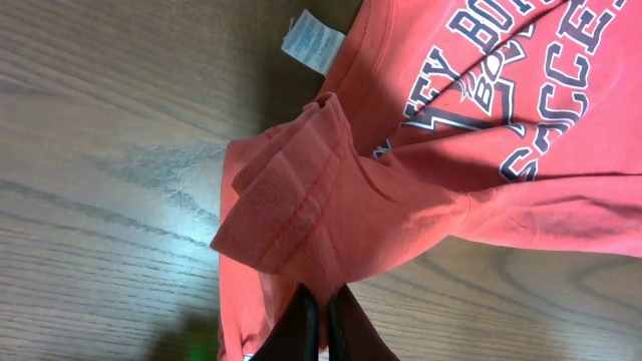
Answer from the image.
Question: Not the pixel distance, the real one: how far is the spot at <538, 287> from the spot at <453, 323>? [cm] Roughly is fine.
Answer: Approx. 9 centimeters

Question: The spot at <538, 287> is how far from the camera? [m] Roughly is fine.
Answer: Approx. 0.32 meters

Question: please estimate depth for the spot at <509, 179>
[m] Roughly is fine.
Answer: Approx. 0.28 meters

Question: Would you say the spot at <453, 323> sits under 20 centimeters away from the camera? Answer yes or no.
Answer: No

